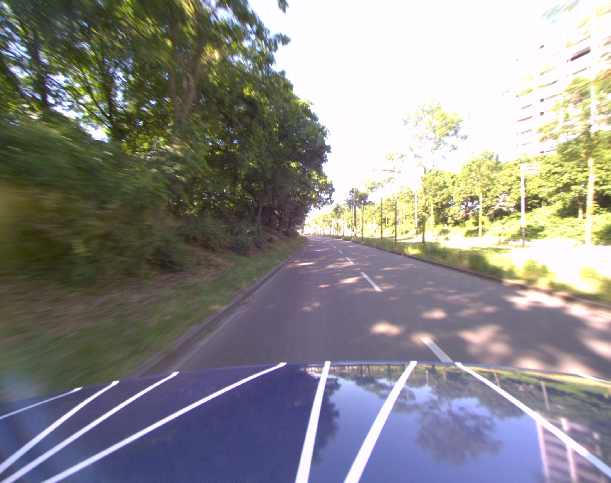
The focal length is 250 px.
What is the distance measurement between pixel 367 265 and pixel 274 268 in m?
4.55

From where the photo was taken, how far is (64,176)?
13.4 ft

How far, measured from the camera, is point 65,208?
471 cm

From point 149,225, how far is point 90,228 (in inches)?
34.2

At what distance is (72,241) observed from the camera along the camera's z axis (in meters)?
4.32

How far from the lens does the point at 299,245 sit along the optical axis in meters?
25.3

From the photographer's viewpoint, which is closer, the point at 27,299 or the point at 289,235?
the point at 27,299

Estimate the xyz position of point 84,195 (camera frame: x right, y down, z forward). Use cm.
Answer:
(-390, -83, 490)

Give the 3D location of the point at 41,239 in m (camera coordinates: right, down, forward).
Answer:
(-3.99, -0.03, 4.27)

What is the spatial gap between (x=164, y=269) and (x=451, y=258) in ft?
35.2

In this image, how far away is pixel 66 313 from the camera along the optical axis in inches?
170

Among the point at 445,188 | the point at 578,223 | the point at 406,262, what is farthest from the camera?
the point at 445,188

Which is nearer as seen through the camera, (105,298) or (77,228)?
(77,228)

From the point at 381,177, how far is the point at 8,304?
2311cm

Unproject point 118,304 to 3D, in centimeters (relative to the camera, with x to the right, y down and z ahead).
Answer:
(-336, 112, 498)

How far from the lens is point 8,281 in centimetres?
446

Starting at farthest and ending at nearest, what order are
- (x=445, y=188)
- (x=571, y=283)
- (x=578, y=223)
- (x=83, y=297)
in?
(x=445, y=188)
(x=578, y=223)
(x=571, y=283)
(x=83, y=297)

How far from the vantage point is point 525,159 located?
120 ft

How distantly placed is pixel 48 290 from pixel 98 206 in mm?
1564

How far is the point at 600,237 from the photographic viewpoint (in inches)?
806

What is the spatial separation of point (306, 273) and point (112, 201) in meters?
6.88

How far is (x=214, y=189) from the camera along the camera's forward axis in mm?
10750

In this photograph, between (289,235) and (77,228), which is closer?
(77,228)
